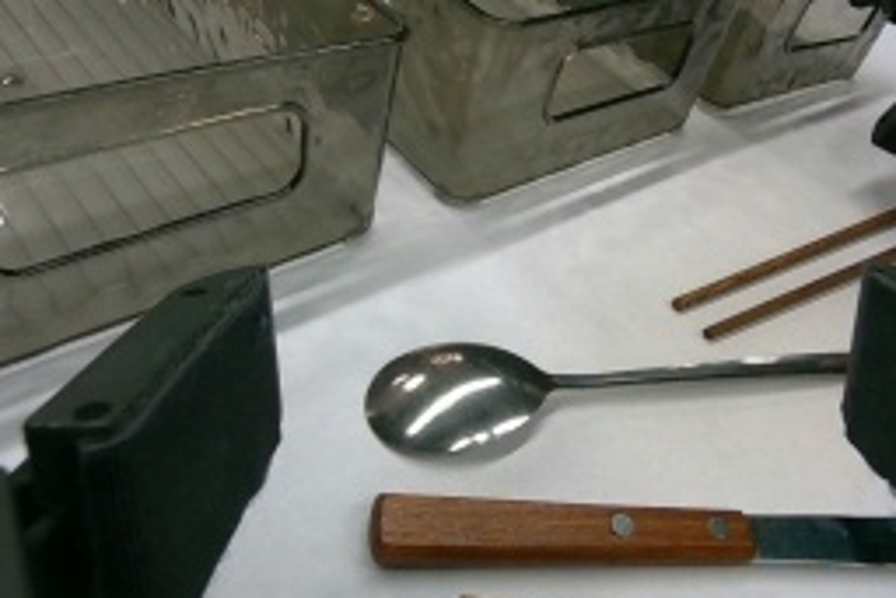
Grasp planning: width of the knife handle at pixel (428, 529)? My estimate is 0.013 metres.
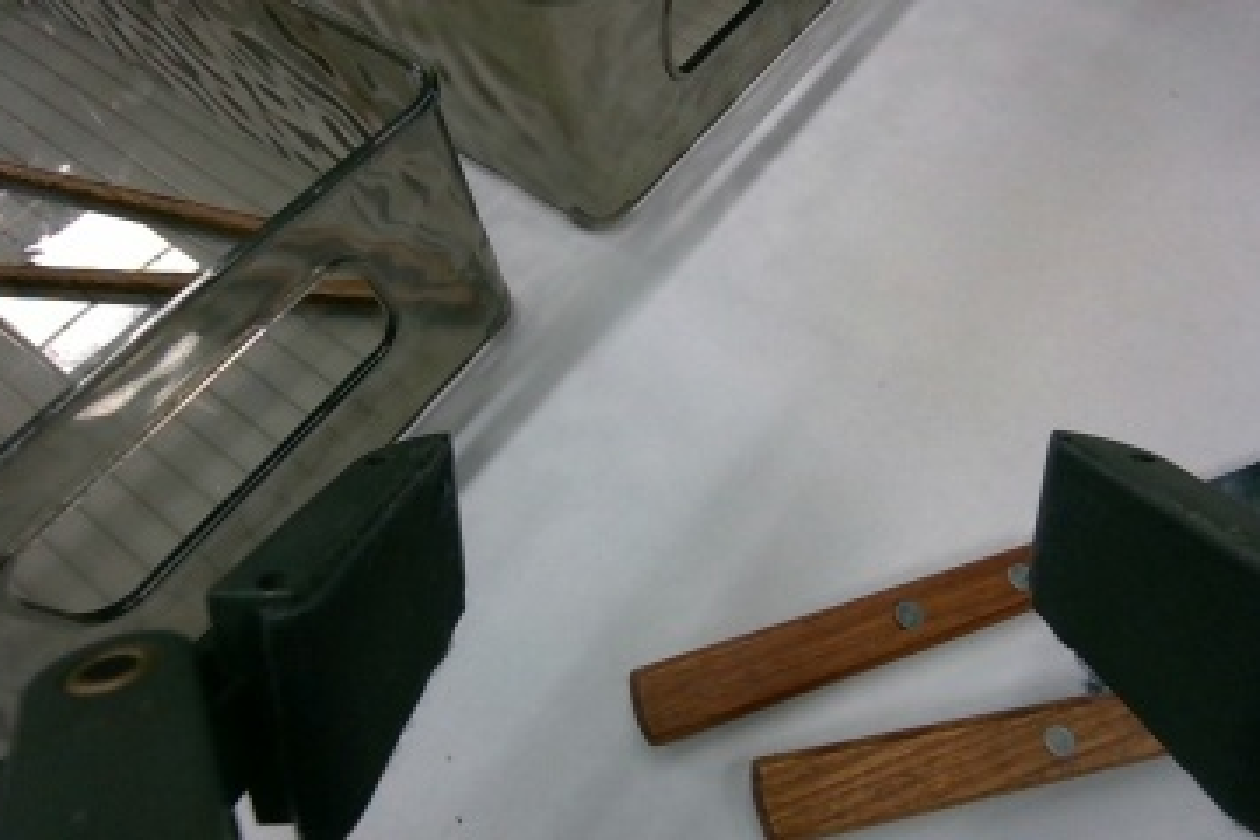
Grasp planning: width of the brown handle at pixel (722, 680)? My estimate is 0.014 metres.
